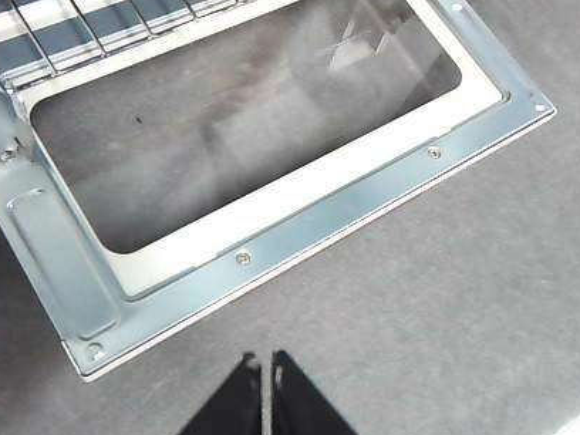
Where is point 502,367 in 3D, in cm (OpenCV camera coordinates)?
(11.4, 8.0, 35.1)

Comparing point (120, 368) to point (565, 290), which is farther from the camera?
point (565, 290)

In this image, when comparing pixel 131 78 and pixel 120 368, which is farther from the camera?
pixel 131 78

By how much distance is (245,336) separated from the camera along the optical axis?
324 millimetres

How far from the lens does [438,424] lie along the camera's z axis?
330 millimetres

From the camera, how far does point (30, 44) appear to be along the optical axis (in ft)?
1.015

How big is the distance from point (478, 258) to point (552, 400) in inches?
3.31

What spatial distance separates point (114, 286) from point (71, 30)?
137 mm

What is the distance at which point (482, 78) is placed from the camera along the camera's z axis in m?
0.369

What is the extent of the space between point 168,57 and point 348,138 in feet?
0.383

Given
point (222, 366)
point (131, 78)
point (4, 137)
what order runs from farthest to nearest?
point (131, 78)
point (222, 366)
point (4, 137)

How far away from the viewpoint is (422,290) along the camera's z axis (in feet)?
1.173

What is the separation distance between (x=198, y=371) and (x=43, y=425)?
0.239 feet

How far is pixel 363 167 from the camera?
12.98 inches

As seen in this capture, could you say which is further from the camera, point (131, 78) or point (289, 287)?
point (131, 78)

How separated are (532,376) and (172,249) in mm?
207

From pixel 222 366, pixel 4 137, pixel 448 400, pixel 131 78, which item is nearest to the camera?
pixel 4 137

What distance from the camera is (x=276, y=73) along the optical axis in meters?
0.391

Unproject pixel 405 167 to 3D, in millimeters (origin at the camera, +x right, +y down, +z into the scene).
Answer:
(60, -26, 334)

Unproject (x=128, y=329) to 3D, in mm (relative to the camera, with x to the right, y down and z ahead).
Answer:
(-67, 46, 266)

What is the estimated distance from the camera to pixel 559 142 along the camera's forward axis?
1.382 feet

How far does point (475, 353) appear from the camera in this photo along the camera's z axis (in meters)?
0.350

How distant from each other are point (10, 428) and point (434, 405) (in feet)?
0.667
